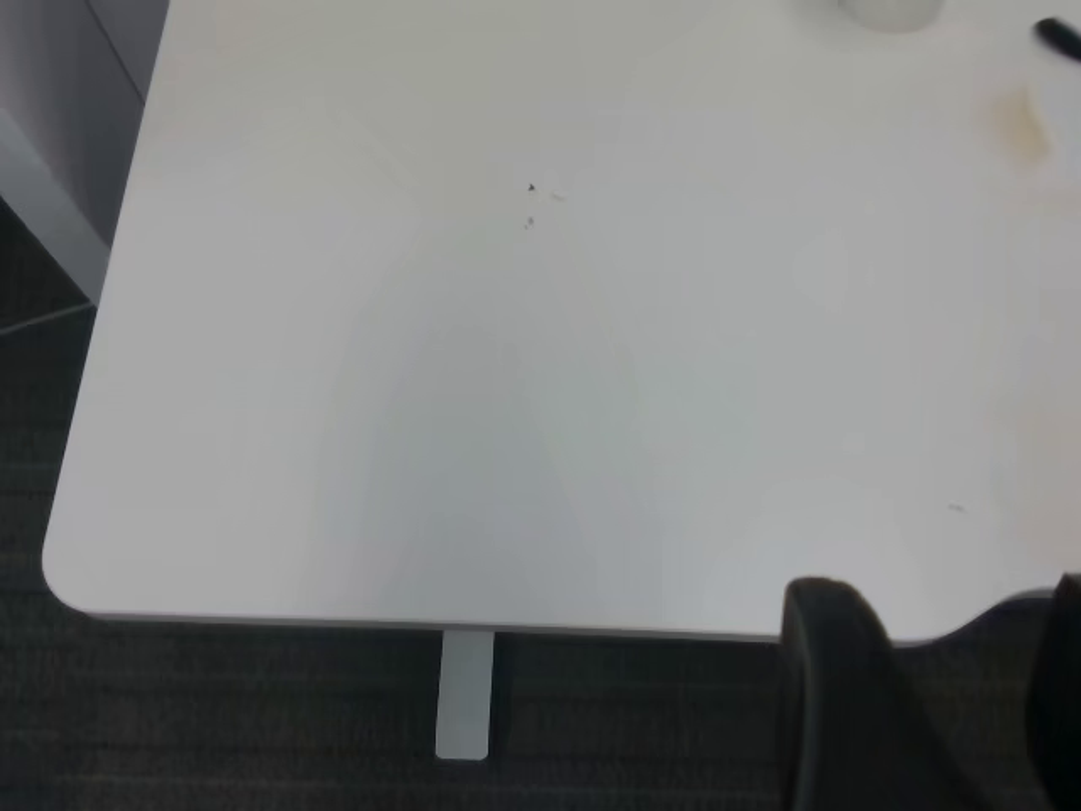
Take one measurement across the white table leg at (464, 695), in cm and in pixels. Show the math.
True span ≈ 6.3 cm
Edges: (439, 694), (490, 697)
Apparent span = √((490 − 439)² + (697 − 694)²) = 51 px
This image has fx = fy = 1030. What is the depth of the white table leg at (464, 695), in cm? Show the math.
Depth = focal length × true span / apparent span = 1030 × 6.3 / 51 = 127.2 cm
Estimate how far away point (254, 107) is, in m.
0.59
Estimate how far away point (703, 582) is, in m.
0.48
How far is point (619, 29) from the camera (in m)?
0.60
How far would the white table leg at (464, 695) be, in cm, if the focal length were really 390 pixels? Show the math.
Depth = focal length × true span / apparent span = 390 × 6.3 / 51 = 48.2 cm
